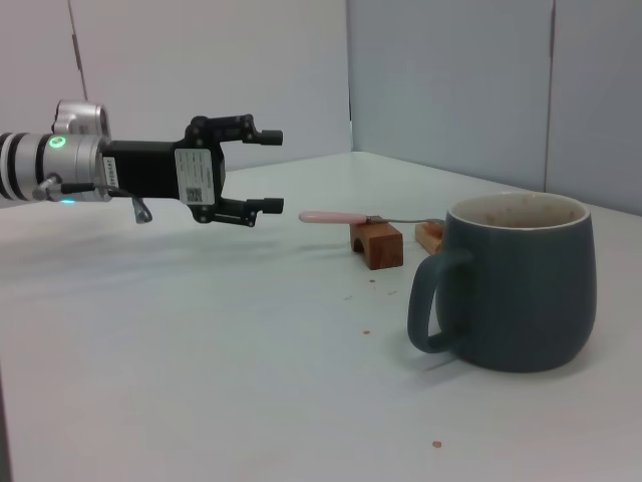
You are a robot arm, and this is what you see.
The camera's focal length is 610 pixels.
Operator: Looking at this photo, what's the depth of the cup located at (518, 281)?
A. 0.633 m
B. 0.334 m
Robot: B
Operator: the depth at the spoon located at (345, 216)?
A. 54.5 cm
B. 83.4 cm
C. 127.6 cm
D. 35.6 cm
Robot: A
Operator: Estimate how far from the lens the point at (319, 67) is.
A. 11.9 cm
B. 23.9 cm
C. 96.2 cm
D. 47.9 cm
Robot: C
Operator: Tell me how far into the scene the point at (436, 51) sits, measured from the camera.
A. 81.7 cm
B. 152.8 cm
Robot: A
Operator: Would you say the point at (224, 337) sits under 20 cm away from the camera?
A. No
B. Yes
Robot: A
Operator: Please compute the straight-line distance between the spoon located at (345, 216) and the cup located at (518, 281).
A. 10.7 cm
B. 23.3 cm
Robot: B
